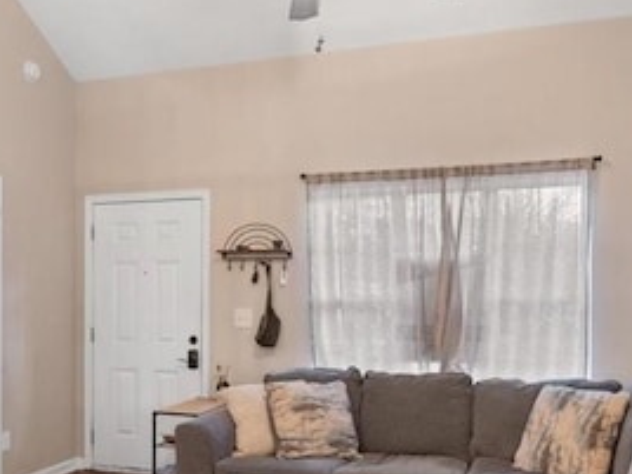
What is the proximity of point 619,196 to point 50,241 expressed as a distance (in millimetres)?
3828

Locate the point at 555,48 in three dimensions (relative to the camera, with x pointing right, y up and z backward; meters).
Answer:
(1.46, 1.14, -4.43)

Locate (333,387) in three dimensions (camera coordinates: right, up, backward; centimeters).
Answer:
(9, -92, -397)

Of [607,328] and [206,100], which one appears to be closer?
[607,328]

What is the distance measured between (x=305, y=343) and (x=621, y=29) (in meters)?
2.73

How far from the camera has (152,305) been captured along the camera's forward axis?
4887 millimetres

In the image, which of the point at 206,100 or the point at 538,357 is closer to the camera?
the point at 538,357

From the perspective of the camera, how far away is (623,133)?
14.1ft

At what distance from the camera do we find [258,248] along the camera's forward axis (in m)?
4.71

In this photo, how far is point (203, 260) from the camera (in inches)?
190

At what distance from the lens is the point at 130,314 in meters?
4.92

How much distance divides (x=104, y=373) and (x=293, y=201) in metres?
1.95

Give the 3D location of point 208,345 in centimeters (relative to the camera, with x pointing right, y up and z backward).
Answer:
(-79, -80, -475)

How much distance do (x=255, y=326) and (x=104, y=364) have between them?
1.25 metres

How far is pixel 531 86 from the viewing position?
4.44 m

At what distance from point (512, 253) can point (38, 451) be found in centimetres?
349

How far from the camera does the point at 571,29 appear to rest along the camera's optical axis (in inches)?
174

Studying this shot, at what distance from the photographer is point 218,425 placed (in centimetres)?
372

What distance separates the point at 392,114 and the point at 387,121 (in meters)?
0.05

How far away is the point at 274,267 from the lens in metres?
4.70

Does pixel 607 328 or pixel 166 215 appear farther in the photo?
pixel 166 215
